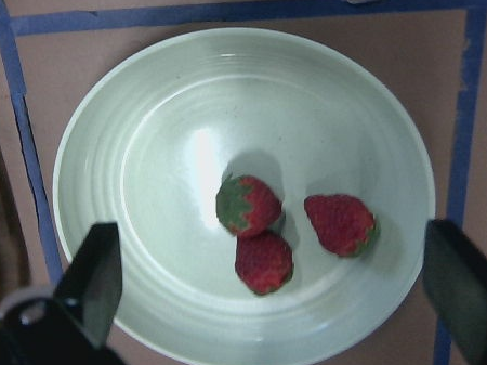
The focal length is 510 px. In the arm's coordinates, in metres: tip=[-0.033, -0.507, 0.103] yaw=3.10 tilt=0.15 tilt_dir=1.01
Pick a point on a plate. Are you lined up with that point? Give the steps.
Plate: at (208, 105)
Spot straight below the gripper: (277, 121)
Gap right in the picture ≈ -0.034 m
Gap up in the picture ≈ 0.008 m
Picture right, in the arm's axes = (cos(yaw), sin(yaw)) = (cos(3.10), sin(3.10)) = (-0.999, 0.042)
Picture up, in the arm's axes = (-sin(yaw), cos(yaw)) = (-0.042, -0.999)
Move = gap right * picture right + gap up * picture up = -0.034 * (-0.999, 0.042) + 0.008 * (-0.042, -0.999) = (0.034, -0.009) m
Goal = tip + move = (-0.033, -0.507) + (0.034, -0.009) = (0.001, -0.516) m
Distance to move = sqrt(0.034^2 + (-0.009)^2) = 0.035 m
Lined up (within 0.02 m)? 0.035 >= 0.02, so no
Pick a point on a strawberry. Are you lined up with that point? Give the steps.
Strawberry: at (342, 220)
Spot straight below the gripper: (277, 121)
Gap right in the picture ≈ 0.034 m
Gap up in the picture ≈ -0.047 m
Picture right, in the arm's axes = (cos(yaw), sin(yaw)) = (cos(3.10), sin(3.10)) = (-0.999, 0.042)
Picture up, in the arm's axes = (-sin(yaw), cos(yaw)) = (-0.042, -0.999)
Move = gap right * picture right + gap up * picture up = 0.034 * (-0.999, 0.042) + (-0.047) * (-0.042, -0.999) = (-0.032, 0.048) m
Goal = tip + move = (-0.033, -0.507) + (-0.032, 0.048) = (-0.065, -0.459) m
Distance to move = sqrt((-0.032)^2 + 0.048^2) = 0.058 m
Lined up (within 0.02 m)? 0.058 >= 0.02, so no
